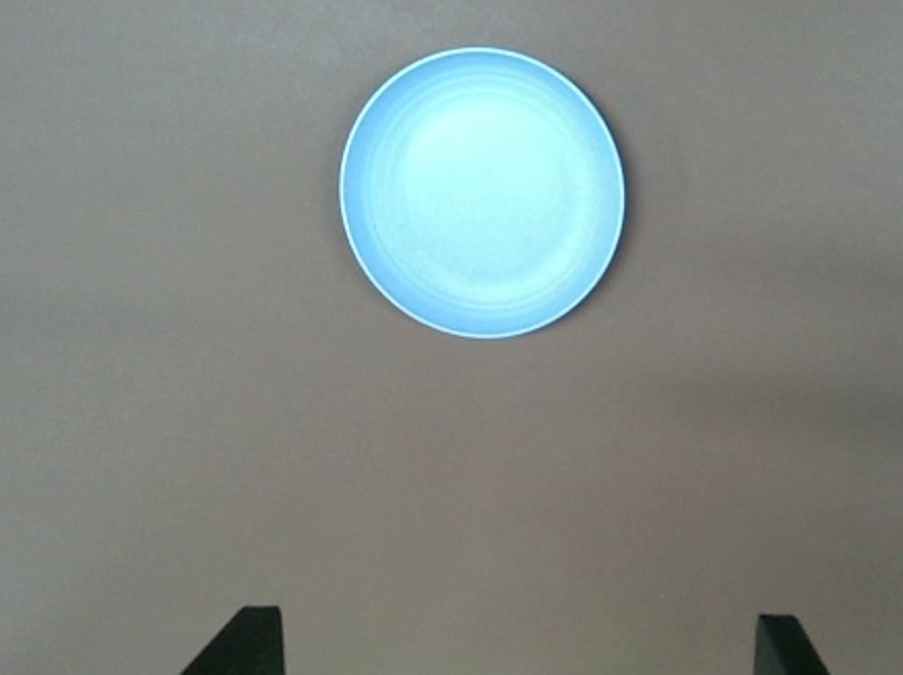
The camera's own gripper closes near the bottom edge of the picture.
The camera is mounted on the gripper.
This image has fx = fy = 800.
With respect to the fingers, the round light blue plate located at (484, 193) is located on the left.
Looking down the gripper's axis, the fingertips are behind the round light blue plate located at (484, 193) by 42.2 cm.
